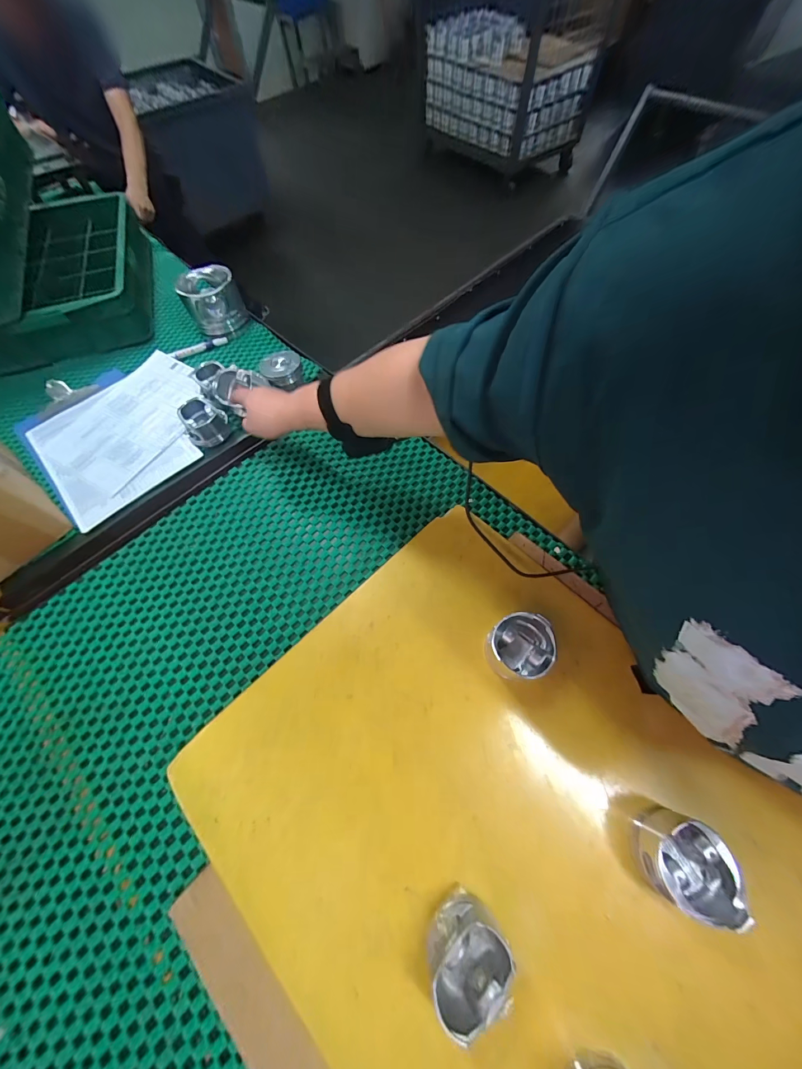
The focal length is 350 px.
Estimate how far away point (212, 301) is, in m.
0.72
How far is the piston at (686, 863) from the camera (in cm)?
33.4
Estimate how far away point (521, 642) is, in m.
0.39
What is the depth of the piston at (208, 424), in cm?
62.5
